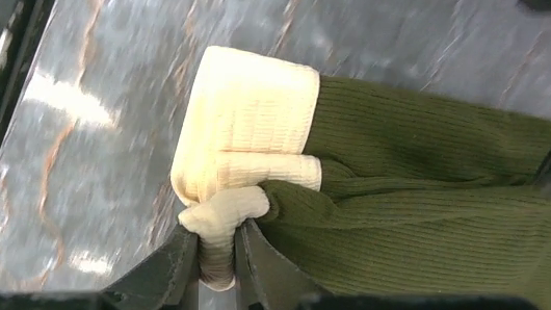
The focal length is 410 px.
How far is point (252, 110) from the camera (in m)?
0.140
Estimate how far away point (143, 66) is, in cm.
13.7
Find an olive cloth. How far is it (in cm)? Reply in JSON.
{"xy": [396, 190], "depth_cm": 14.9}
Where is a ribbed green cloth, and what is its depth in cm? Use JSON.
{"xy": [426, 206], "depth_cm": 14.7}
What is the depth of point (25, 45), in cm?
13.0
